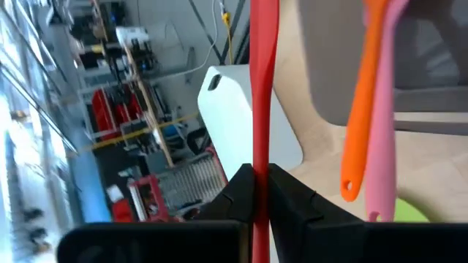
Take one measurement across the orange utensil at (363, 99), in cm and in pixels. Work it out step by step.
Actual span: about 1.2 cm
Opposite edges: (354, 98), (373, 101)
Apparent span = sqrt((373 - 354)^2 + (101 - 98)^2) = 19 px
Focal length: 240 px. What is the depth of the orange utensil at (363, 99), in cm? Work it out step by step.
Distance = focal length * actual span / apparent span = 240 * 1.2 / 19 = 15.2 cm
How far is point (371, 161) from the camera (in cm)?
14.4
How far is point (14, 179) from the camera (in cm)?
332.5
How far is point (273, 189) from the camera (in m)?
0.086
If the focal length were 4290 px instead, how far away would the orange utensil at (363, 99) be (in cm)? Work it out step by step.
Distance = focal length * actual span / apparent span = 4290 * 1.2 / 19 = 270.9 cm
